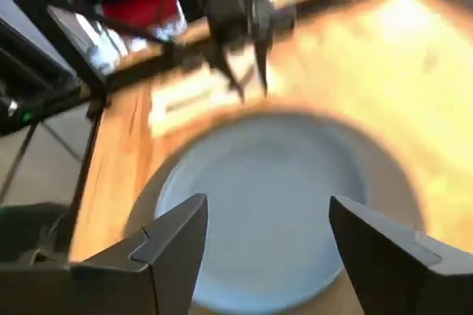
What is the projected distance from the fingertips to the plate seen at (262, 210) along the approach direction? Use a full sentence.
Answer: The fingertips would come level with the plate seen at (262, 210) after a forward move of 8.2 inches.
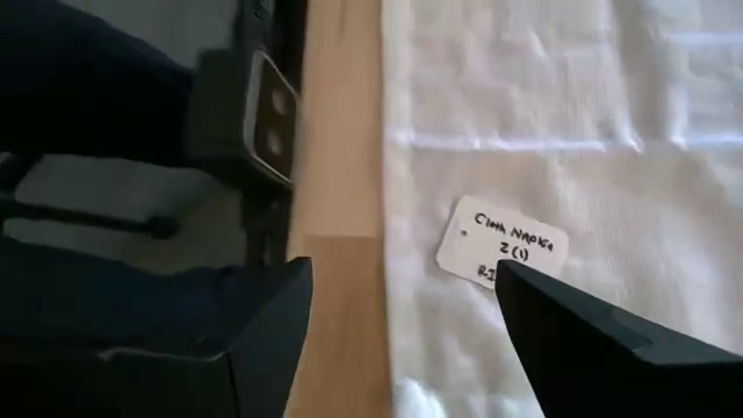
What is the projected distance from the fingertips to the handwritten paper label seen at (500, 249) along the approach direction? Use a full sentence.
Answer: The fingertips would come level with the handwritten paper label seen at (500, 249) after a forward move of 2.1 inches.
